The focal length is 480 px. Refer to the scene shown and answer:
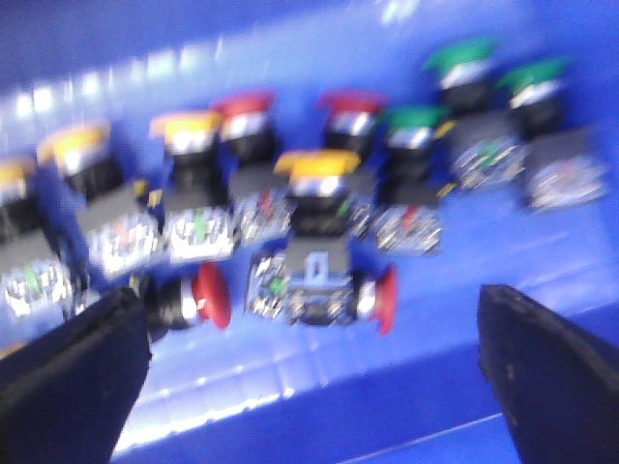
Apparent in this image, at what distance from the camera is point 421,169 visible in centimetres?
24.2

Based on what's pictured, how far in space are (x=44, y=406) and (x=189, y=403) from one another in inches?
8.76

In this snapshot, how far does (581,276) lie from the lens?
270 mm

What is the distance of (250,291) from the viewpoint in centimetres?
25.0

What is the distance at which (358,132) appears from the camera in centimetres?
24.1

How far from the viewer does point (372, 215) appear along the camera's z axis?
0.811ft

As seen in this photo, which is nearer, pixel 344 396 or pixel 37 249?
pixel 37 249

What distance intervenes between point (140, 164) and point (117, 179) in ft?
0.067

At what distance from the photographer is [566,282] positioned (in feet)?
0.887

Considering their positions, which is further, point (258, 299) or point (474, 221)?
point (474, 221)

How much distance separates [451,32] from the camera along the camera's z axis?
0.269m

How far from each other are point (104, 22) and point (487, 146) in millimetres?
212

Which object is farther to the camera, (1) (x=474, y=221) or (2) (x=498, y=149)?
(1) (x=474, y=221)

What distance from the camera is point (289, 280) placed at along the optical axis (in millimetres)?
211

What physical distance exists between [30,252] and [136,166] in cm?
6.9

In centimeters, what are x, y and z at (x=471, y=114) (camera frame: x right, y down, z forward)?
(8.4, -5.1, 24.9)

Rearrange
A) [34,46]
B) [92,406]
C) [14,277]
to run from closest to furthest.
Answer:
[92,406] < [14,277] < [34,46]

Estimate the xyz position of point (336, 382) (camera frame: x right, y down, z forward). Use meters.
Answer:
(0.015, 0.098, 0.276)

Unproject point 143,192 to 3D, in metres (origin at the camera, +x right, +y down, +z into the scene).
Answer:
(-0.088, -0.010, 0.253)

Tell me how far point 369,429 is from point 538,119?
187 mm

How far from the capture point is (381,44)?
10.48 inches

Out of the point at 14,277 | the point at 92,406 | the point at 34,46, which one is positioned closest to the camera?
the point at 92,406

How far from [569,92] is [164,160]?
8.84 inches
